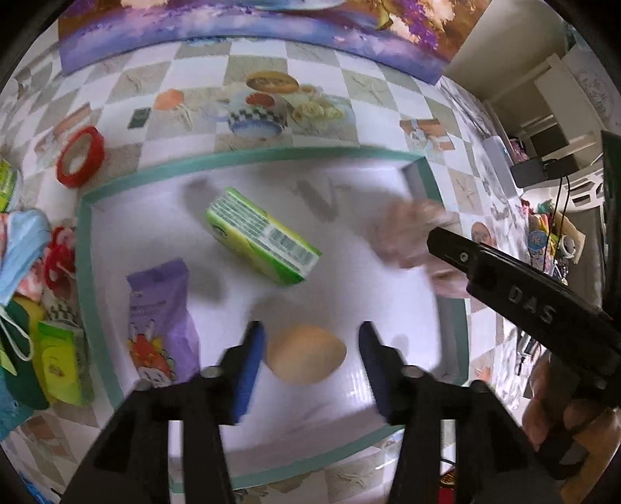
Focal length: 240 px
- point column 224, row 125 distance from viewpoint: 17 cm.
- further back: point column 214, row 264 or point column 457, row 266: Point column 214, row 264.
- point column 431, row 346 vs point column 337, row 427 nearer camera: Point column 337, row 427.
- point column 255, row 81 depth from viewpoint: 18 cm.
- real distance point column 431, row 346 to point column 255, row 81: 32 cm.
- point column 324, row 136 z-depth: 19 cm.
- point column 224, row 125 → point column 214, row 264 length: 12 cm.
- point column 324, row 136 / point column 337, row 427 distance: 26 cm.
